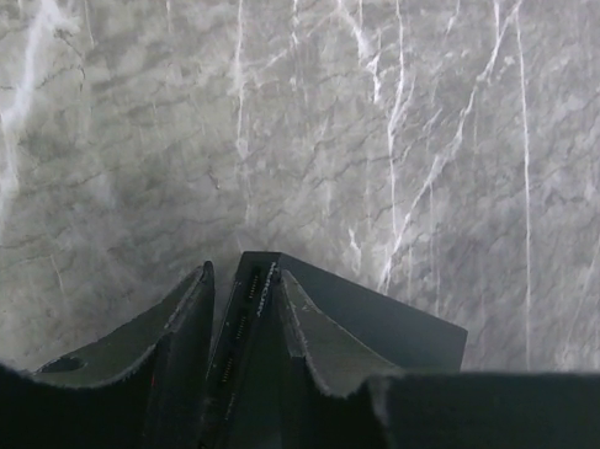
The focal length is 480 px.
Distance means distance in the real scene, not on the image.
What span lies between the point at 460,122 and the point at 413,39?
1.90 inches

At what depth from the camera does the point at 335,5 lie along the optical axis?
207 mm

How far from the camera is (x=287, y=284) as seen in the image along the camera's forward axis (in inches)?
5.04

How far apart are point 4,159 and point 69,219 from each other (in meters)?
0.025

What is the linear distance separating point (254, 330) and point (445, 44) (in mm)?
179

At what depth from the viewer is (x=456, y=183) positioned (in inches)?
9.71

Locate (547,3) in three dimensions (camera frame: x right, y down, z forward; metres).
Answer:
(0.151, -0.136, 0.305)

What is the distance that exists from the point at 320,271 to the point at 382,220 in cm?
6.0

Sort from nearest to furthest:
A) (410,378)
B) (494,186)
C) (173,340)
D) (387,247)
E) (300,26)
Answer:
(410,378), (173,340), (300,26), (387,247), (494,186)

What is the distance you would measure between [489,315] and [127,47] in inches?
8.40

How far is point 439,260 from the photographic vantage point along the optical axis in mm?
237

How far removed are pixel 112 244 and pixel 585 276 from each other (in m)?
0.289

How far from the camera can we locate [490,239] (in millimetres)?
260

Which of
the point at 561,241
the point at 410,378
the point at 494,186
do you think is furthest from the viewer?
the point at 561,241

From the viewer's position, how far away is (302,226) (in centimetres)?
19.2

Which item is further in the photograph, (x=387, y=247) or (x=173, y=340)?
(x=387, y=247)

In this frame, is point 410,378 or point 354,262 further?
point 354,262

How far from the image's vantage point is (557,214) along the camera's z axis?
0.298m

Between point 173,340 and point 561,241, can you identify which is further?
point 561,241

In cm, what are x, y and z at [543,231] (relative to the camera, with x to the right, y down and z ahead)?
(14.0, 0.4, 28.9)

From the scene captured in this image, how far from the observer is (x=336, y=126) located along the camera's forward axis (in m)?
0.204

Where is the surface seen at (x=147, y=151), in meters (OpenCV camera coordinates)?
(-0.051, -0.024, 0.157)

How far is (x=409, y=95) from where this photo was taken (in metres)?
0.230
